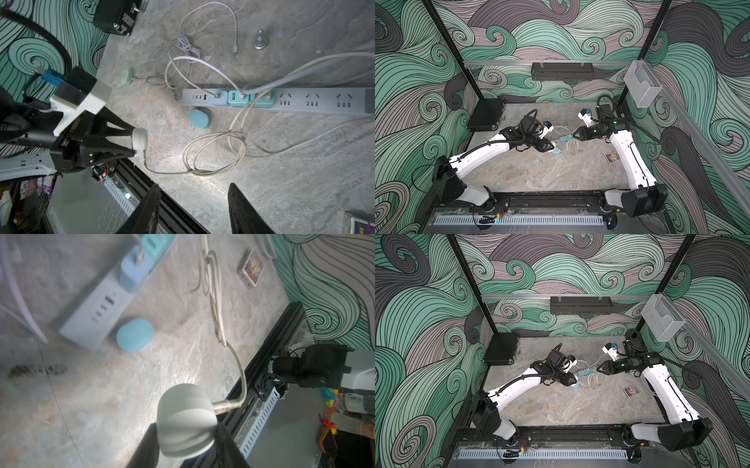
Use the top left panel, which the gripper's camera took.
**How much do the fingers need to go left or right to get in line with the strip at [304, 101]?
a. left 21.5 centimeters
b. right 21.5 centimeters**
b. right 21.5 centimeters

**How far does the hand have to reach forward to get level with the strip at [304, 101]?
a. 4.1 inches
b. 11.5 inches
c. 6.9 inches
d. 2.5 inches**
c. 6.9 inches

